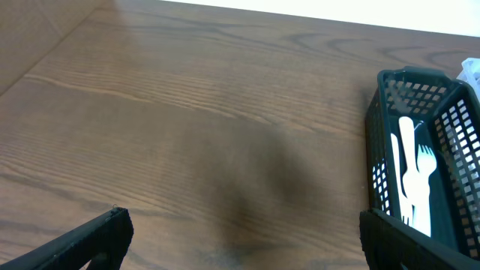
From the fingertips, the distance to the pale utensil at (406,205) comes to 33 cm.
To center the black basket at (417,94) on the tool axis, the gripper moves 27 cm right and 4 cm down.
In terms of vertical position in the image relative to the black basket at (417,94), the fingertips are further down.
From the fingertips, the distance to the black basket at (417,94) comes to 40 cm.
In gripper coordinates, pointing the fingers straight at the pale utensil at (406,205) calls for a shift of 22 cm right and 16 cm down.
